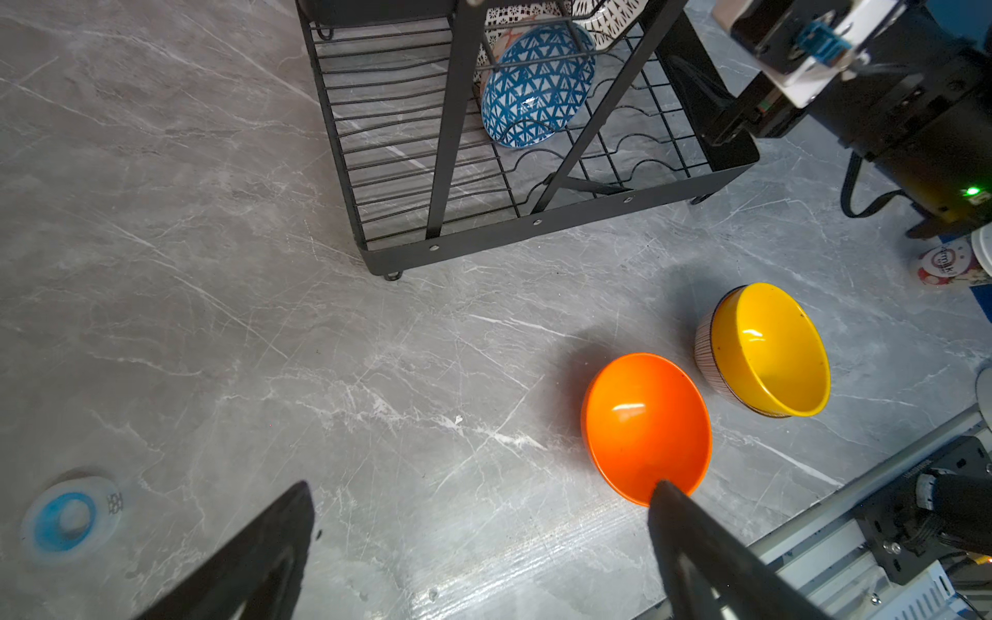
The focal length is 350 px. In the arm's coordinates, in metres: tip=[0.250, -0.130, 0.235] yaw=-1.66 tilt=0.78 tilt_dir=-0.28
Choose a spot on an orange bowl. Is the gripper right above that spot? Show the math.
Orange bowl: pixel (645, 424)
Going straight down, the gripper lands at: (439, 443)
Error right in the picture ≈ 0.187 m
Error up in the picture ≈ 0.014 m
Picture right, in the arm's axes = (cos(yaw), sin(yaw)) = (cos(-1.66), sin(-1.66)) = (-0.089, -0.996)
Picture up, in the arm's axes = (-sin(yaw), cos(yaw)) = (0.996, -0.089)
Move = error right * picture right + error up * picture up = 0.187 * (-0.089, -0.996) + 0.014 * (0.996, -0.089) = (-0.003, -0.187) m
Goal = tip + move = (0.250, -0.130) + (-0.003, -0.187) = (0.247, -0.317) m
Length of the move = sqrt((-0.003)^2 + (-0.187)^2) = 0.187 m
Lined up (within 0.02 m)? 0.187 >= 0.02, so no
